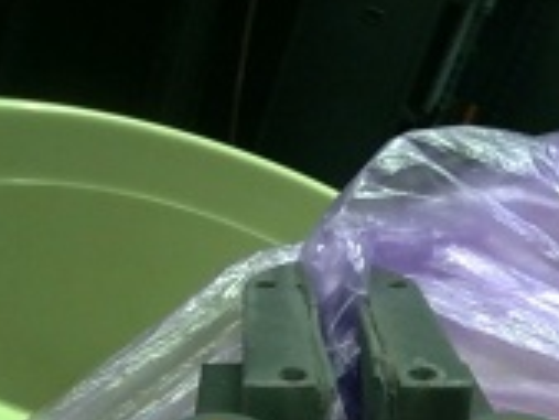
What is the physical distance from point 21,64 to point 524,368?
148.8cm

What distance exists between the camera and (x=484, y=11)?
6.899 ft

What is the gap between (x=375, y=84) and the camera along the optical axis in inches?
66.38

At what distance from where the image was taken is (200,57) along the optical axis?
5.314ft

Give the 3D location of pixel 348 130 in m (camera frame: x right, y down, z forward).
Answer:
(0.162, -0.184, 1.721)

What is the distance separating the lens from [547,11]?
6.395 feet

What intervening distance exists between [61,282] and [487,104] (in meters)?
1.957

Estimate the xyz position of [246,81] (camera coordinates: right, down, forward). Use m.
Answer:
(-0.078, -0.297, 1.701)

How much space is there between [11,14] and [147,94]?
0.354 meters

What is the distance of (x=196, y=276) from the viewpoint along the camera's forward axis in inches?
12.59

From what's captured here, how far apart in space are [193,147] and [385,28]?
4.666ft

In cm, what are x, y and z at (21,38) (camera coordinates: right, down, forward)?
(-50.8, -33.6, 142.7)

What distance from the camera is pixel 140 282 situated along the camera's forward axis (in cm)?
31.7

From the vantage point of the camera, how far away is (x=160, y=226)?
31.7 centimetres

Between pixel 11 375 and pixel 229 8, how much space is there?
140.6 cm

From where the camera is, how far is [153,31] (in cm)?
160.6

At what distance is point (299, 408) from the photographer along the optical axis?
0.250 ft

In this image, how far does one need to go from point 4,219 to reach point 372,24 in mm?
1472
